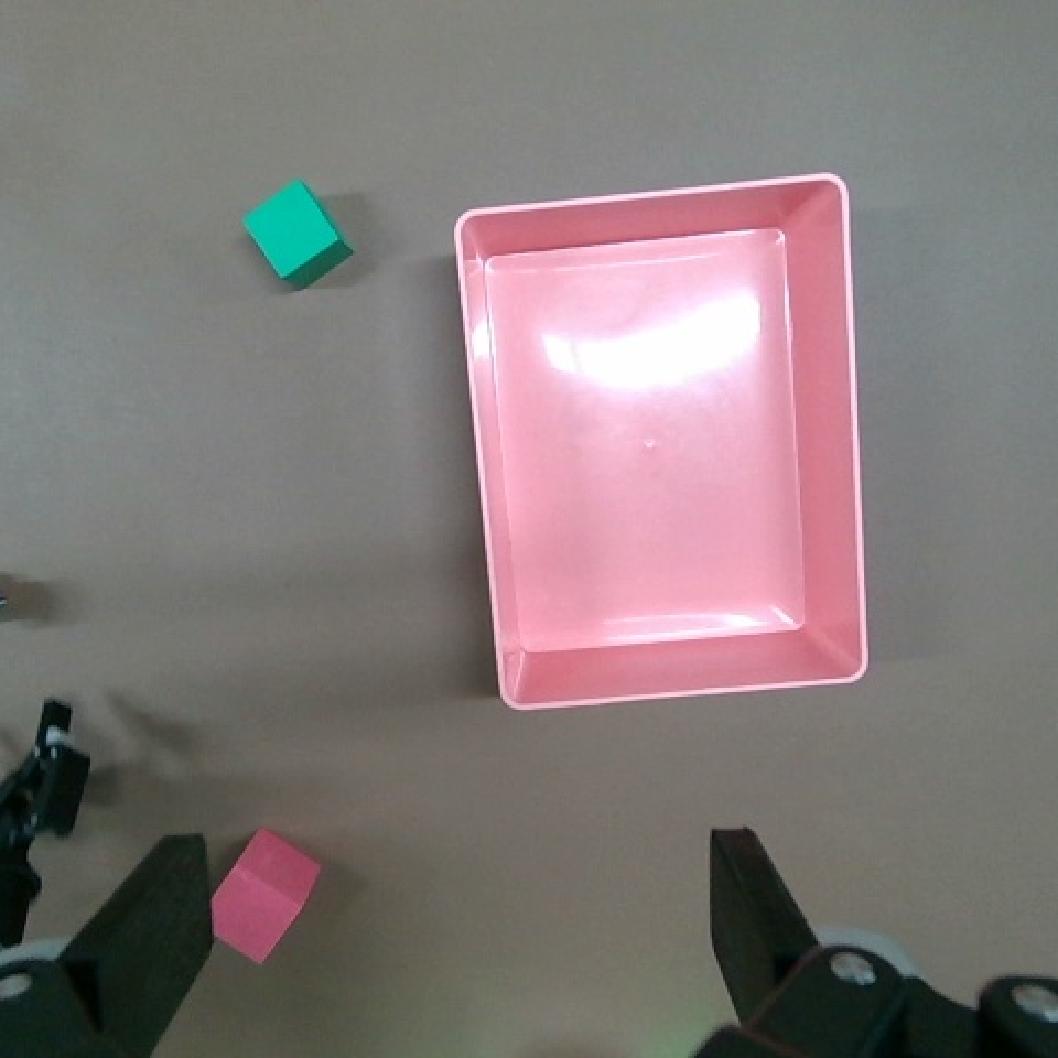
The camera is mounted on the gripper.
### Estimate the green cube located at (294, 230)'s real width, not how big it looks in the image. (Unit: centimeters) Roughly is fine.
5

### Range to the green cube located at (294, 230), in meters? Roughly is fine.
0.58

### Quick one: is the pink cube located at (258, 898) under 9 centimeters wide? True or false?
True

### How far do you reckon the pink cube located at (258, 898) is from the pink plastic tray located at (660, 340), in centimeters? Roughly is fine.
51

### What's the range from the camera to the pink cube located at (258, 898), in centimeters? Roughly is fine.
64

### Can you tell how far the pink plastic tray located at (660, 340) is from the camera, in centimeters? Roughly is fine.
62

